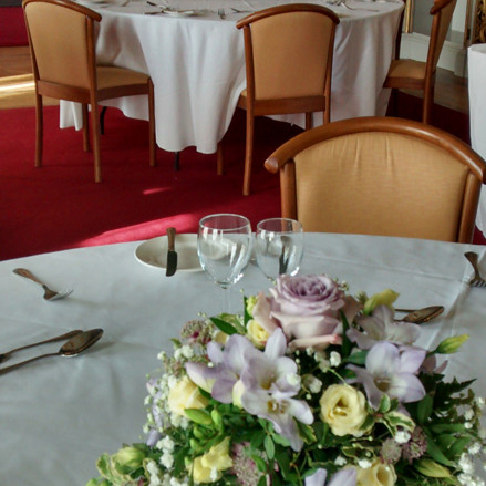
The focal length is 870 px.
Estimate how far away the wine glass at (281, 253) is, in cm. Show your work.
Edge pixels: (273, 217), (273, 280)
Actual size parallel to the image plane ≈ 8.6 cm
Size in the image = 280 - 217 = 63 px
Distance from the camera = focal length * actual size / size in the image = 870 * 8.6 / 63 = 118.8 cm
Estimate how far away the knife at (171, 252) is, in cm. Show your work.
Edge pixels: (172, 227), (171, 276)
Actual size parallel to the image plane ≈ 8.7 cm
Size in the image = sqrt((172 - 171)^2 + (276 - 227)^2) = 49 px
Distance from the camera = focal length * actual size / size in the image = 870 * 8.7 / 49 = 154.5 cm
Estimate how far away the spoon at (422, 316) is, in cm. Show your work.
Edge pixels: (395, 312), (444, 308)
Actual size parallel to the image plane ≈ 7.7 cm
Size in the image = sqrt((444 - 395)^2 + (312 - 308)^2) = 49 px
Distance from the camera = focal length * actual size / size in the image = 870 * 7.7 / 49 = 136.7 cm
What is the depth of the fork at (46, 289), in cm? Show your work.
Edge pixels: (13, 270), (68, 297)
Actual size parallel to the image plane ≈ 10.0 cm
Size in the image = sqrt((68 - 13)^2 + (297 - 270)^2) = 61 px
Distance from the camera = focal length * actual size / size in the image = 870 * 10.0 / 61 = 142.6 cm
